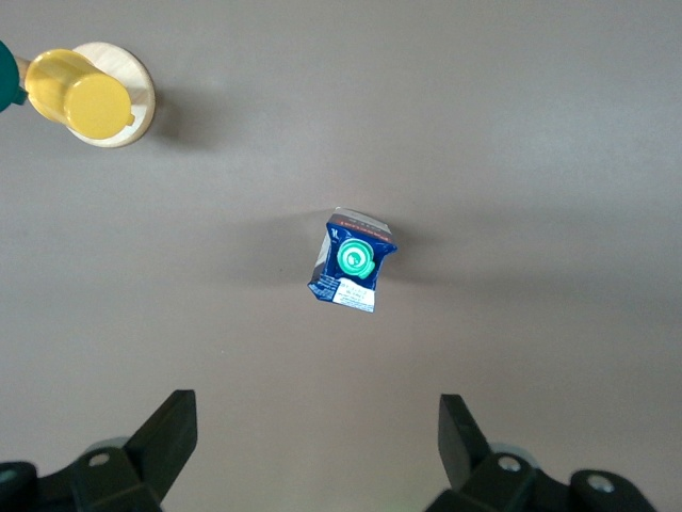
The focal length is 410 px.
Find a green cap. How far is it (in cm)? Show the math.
Position in the image: (354, 256)
Opposite edges: (338, 252), (374, 264)
Size in pixels = √((374 - 338)² + (264 - 252)²) = 38 px
Real size ≈ 3.5 cm
Distance from the camera = focal length × real size / size in pixels = 410 × 3.5 / 38 = 37.8 cm
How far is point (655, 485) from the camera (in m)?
0.63
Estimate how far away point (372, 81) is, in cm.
53.6
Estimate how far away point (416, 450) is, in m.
0.64
